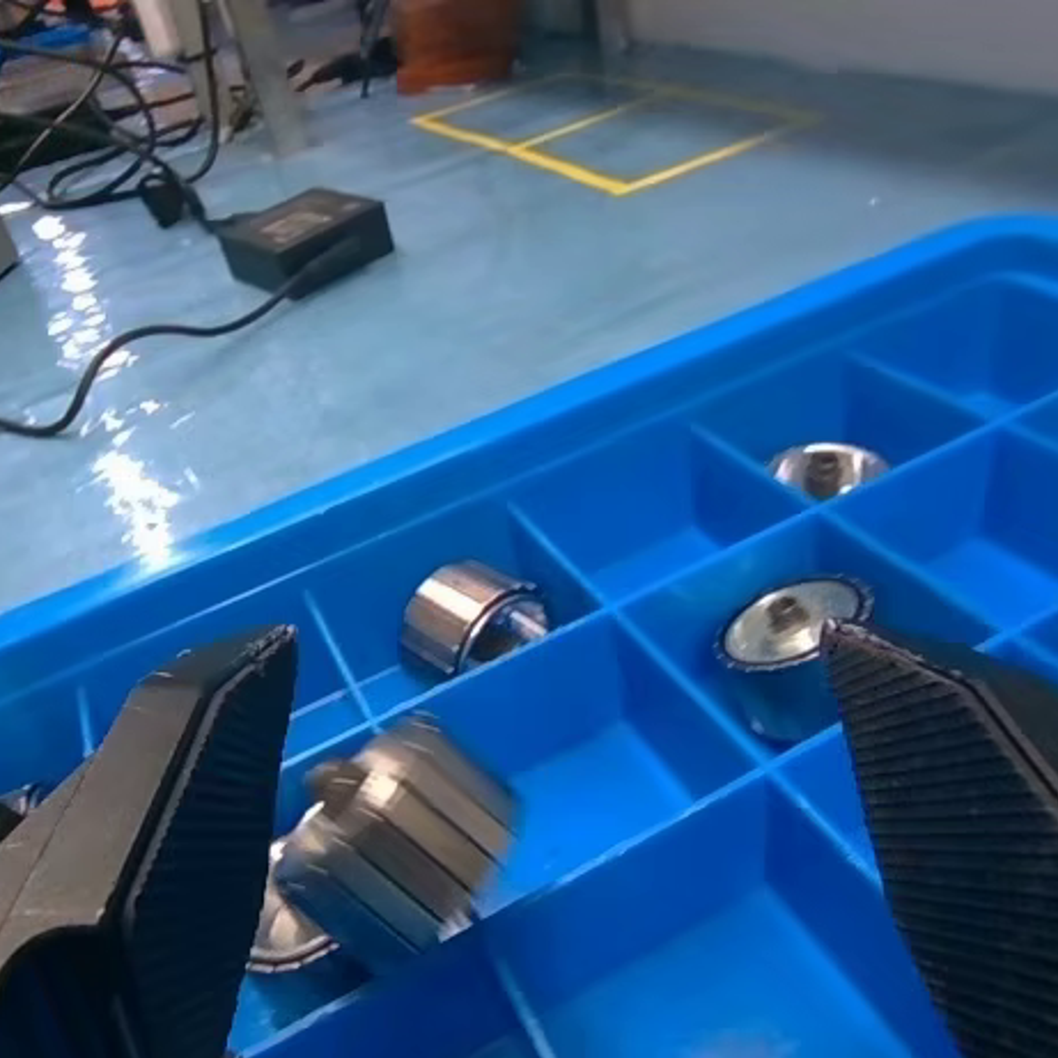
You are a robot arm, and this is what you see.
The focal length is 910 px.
To grasp the shiny ribbed metal roller located at <386, 861>, what opening width is needed (inches)? Number only.
Answer: 1.3
Between the bright blue compartmented plastic tray and the shiny round metal roller located at <473, 613>, which is nearer the lens?
Answer: bright blue compartmented plastic tray
Camera-to-shiny ribbed metal roller located at <386, 861> range (inches)? Number only.
Answer: 5.1
